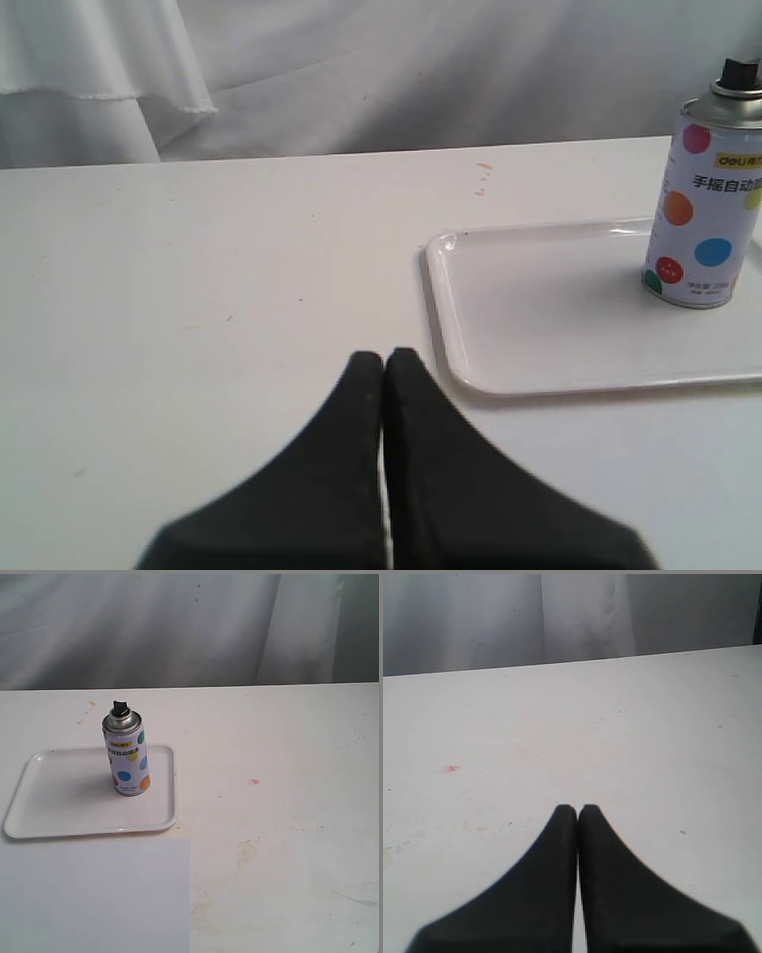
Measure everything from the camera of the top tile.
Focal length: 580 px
How far in front of the end effector tip, along its axis, is the spray can seen at (705, 201)? Give it in cm. Round it. -> 27
Say whether the arm needs to shift left or right to align with the spray can seen at (705, 201). -> right
